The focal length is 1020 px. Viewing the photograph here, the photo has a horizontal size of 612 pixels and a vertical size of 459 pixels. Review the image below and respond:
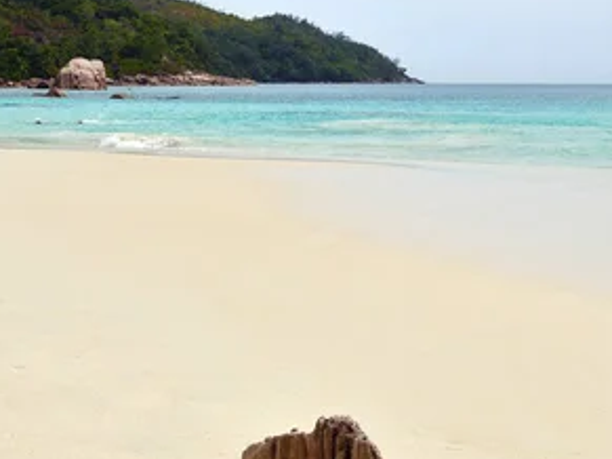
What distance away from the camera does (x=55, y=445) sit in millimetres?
3716

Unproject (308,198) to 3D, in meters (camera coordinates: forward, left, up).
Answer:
(13.00, -0.02, 0.38)

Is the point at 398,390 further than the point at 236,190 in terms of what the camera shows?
No

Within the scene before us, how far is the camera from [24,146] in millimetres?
22324

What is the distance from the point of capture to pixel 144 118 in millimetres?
38816

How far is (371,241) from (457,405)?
4.77 m

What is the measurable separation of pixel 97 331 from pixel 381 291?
229 centimetres

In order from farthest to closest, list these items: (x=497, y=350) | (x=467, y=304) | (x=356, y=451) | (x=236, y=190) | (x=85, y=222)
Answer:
(x=236, y=190)
(x=85, y=222)
(x=467, y=304)
(x=497, y=350)
(x=356, y=451)

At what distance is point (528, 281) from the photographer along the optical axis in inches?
299

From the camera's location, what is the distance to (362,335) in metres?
5.83

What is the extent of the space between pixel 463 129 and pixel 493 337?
27.6 meters

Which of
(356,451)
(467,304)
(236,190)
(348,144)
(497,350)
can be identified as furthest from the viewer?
(348,144)

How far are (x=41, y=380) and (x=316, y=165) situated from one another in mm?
14353

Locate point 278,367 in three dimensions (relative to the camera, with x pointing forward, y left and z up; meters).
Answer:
(5.08, 0.14, -0.69)

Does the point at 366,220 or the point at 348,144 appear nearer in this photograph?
the point at 366,220

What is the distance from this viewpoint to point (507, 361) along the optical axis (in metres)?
5.42

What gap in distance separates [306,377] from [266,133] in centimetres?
2533

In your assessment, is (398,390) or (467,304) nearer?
(398,390)

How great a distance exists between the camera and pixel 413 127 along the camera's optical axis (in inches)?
1319

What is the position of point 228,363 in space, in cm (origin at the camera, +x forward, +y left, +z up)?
(507, 39, -67)

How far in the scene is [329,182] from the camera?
606 inches

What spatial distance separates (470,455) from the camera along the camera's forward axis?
403cm

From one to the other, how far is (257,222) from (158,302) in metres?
4.16
